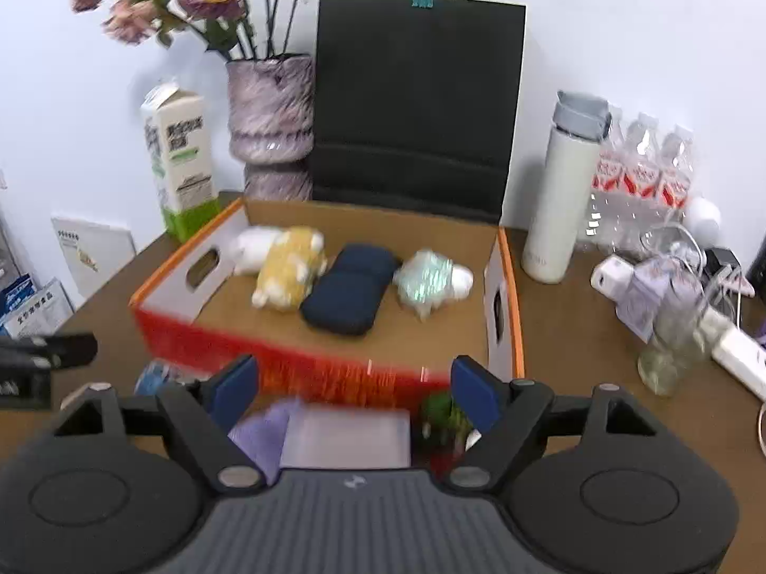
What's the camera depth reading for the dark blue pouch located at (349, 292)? 39.1 cm
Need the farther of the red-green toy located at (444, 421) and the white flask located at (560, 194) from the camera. the white flask
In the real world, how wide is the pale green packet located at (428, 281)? 6.9 cm
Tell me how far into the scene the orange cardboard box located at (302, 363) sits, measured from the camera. 28.0 cm
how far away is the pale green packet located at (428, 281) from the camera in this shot 38.3 cm
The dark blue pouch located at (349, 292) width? 6.6 cm
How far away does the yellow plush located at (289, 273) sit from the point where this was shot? 39.7 cm
